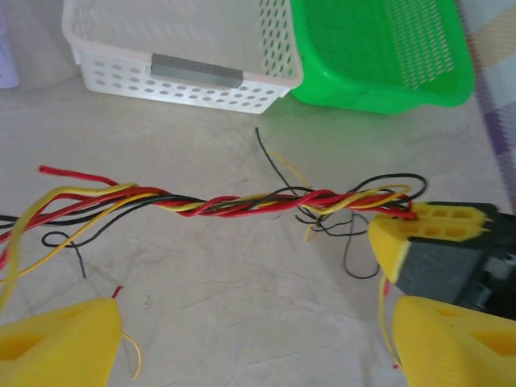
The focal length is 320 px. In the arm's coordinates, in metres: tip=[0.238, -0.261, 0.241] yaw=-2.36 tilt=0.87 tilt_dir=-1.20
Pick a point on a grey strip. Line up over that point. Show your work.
Grey strip: pixel (165, 66)
Going straight down, the gripper lands at: (151, 306)
Gap right in the image ≈ -0.016 m (as if seen from straight overhead; perspective puts the point's pixel right of the landing spot)
Gap up in the image ≈ 0.187 m
Image right, in the arm's axes = (cos(yaw), sin(yaw)) = (cos(-2.36), sin(-2.36)) = (-0.710, -0.704)
Image up, in the arm's axes = (-sin(yaw), cos(yaw)) = (0.704, -0.710)
Move = gap right × image right + gap up × image up = -0.016 × (-0.710, -0.704) + 0.187 × (0.704, -0.710) = (0.143, -0.122) m
New position = tip + move = (0.238, -0.261) + (0.143, -0.122) = (0.381, -0.383) m
Length of the move = √(0.143² + (-0.122)²) = 0.188 m
Already lined up (within 0.02 m)? 0.188 ≥ 0.02, so no
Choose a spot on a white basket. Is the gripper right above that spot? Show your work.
White basket: pixel (234, 60)
Going straight down, the gripper lands at: (151, 306)
Gap right in the image ≈ 0.070 m
Gap up in the image ≈ 0.281 m
Image right, in the arm's axes = (cos(yaw), sin(yaw)) = (cos(-2.36), sin(-2.36)) = (-0.710, -0.704)
Image up, in the arm's axes = (-sin(yaw), cos(yaw)) = (0.704, -0.710)
Move = gap right × image right + gap up × image up = 0.070 × (-0.710, -0.704) + 0.281 × (0.704, -0.710) = (0.148, -0.249) m
New position = tip + move = (0.238, -0.261) + (0.148, -0.249) = (0.386, -0.510) m
Length of the move = √(0.148² + (-0.249)²) = 0.290 m
Lined up (within 0.02 m)? 0.290 ≥ 0.02, so no
